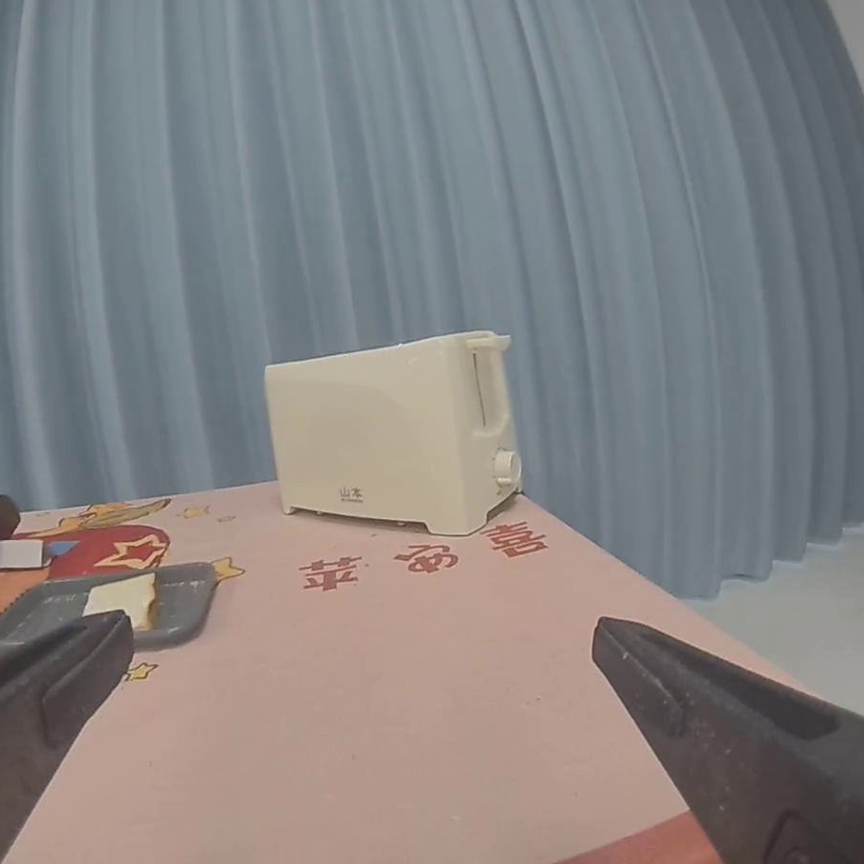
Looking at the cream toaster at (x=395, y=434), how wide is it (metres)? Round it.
0.15 metres

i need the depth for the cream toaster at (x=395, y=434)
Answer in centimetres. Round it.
41 centimetres

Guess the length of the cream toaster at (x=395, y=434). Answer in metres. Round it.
0.24 metres

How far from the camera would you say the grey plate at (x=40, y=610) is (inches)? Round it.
12 inches

